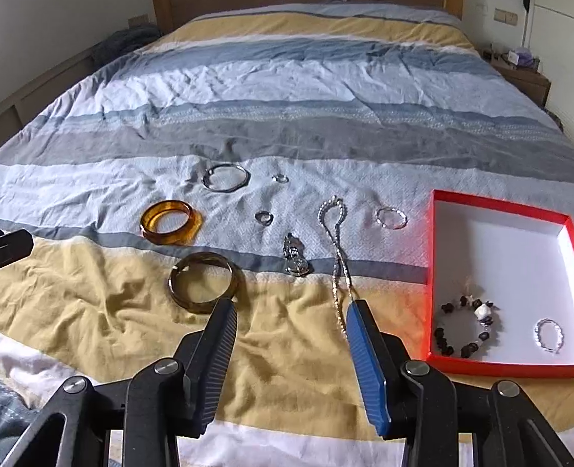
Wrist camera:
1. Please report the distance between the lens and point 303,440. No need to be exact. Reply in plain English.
Somewhere near 8 in.
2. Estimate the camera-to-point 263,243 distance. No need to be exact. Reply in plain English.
Close to 14 in.
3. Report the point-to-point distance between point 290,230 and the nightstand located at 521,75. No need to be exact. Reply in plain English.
Looks like 66 in.
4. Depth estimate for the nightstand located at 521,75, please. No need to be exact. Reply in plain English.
Estimated at 46 in.
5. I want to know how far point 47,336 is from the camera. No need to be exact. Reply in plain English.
Its depth is about 11 in.
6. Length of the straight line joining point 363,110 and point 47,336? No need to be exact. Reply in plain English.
The distance is about 25 in.
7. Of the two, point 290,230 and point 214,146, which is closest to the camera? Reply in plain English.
It looks like point 290,230 is nearer.
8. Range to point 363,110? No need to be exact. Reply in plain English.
Depth: 23 in.
